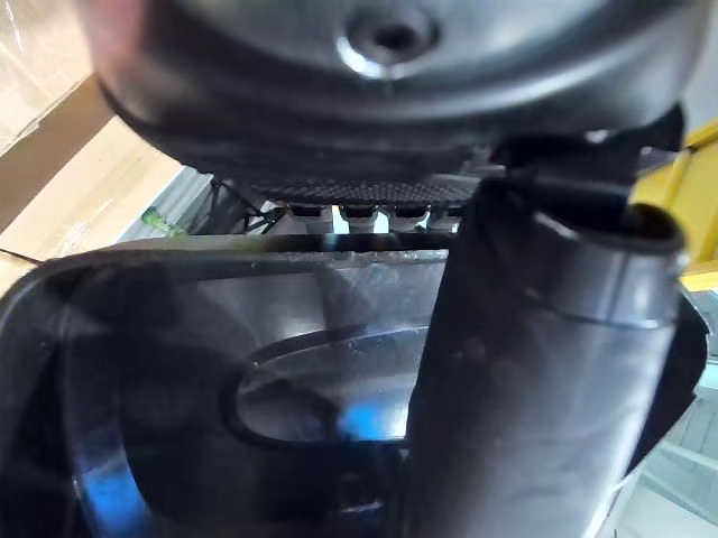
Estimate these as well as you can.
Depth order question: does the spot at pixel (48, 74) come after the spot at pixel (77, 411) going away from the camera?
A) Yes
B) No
A
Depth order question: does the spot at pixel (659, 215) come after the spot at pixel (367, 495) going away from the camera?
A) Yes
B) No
B
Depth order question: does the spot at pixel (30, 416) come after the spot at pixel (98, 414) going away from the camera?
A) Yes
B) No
B
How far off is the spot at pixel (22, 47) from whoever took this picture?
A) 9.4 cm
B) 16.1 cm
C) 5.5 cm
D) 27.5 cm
D
